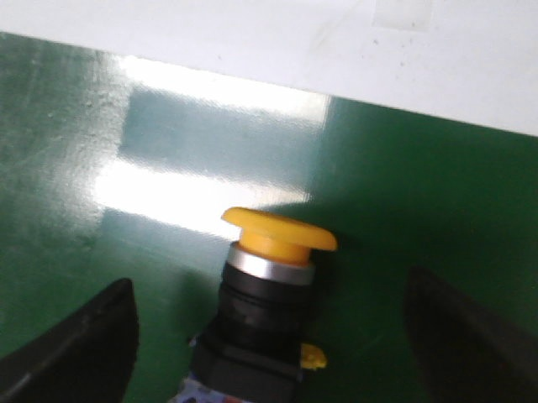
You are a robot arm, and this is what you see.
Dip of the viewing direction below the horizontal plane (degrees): 84
